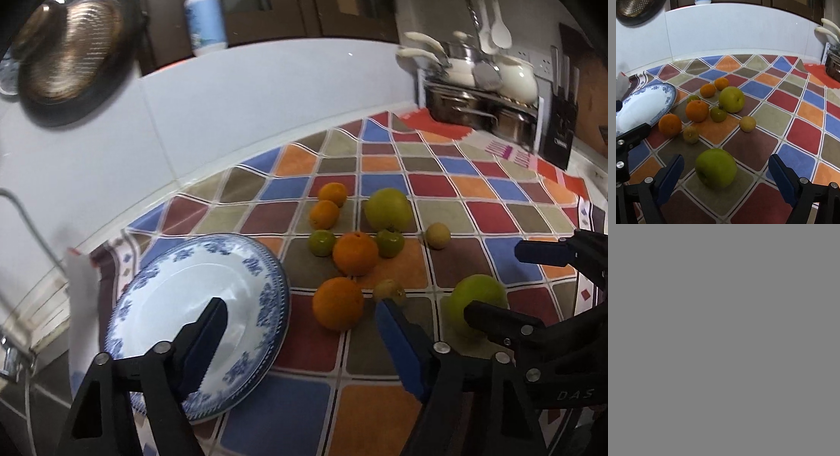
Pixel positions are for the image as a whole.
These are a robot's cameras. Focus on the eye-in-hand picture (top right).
Work out how far the green apple at <716, 168> is from the large yellow-green fruit at <731, 99>. (in inches) Reply in plain English. -> Around 4.9 inches, point to point.
Range to the green apple at <716, 168>? (in inches) Reply in plain English. -> It's roughly 4.4 inches from the lens.
the blue-and-white plate at <645, 103> or the large yellow-green fruit at <731, 99> nearer to camera
Reply in plain English. -> The nearer one is the large yellow-green fruit.
Camera distance of the surface at <663, 65>? (in inches) Reply in plain English. -> The camera is 14.9 inches from the surface at <663, 65>.
Estimate the camera's range to the surface at <696, 197>. (in inches) Reply in plain English. -> Its depth is about 4.8 inches.
Distance of the surface at <657, 151> relative to the surface at <659, 106>? (in inches) Reply in plain English. -> Looks like 4.8 inches.
